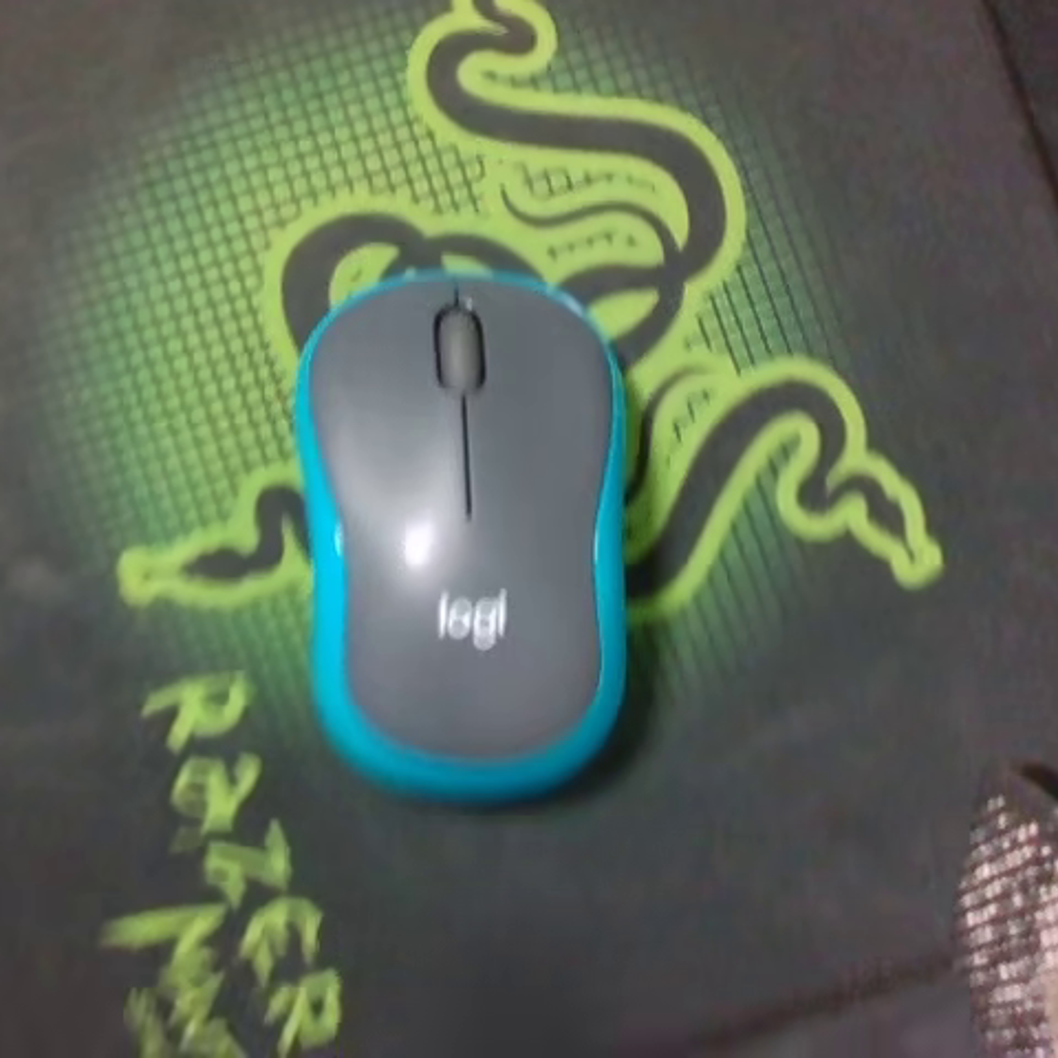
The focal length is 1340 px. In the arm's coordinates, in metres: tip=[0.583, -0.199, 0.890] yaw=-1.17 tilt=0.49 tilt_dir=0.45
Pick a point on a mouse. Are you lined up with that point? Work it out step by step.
Mouse: at (457, 397)
Spot straight below the gripper: (417, 771)
Error right in the image: about 0.006 m
Error up in the image: about 0.063 m
Image right, in the arm's axes = (cos(yaw), sin(yaw)) = (cos(-1.17), sin(-1.17)) = (0.390, -0.921)
Image up, in the arm's axes = (-sin(yaw), cos(yaw)) = (0.921, 0.390)
Move = error right * image right + error up * image up = 0.006 * (0.390, -0.921) + 0.063 * (0.921, 0.390) = (0.060, 0.019) m
New position = tip + move = (0.583, -0.199) + (0.060, 0.019) = (0.643, -0.180) m
Length of the move = sqrt(0.060^2 + 0.019^2) = 0.063 m
Lined up (within 0.02 m)? 0.063 >= 0.02, so no
